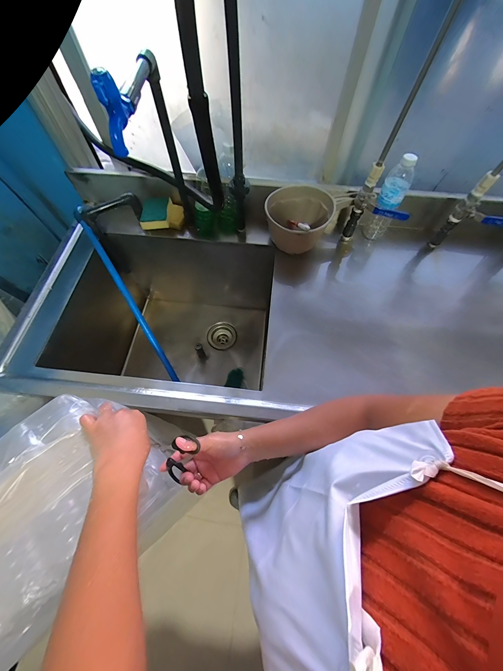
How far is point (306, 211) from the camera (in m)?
0.62
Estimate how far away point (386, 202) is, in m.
0.61
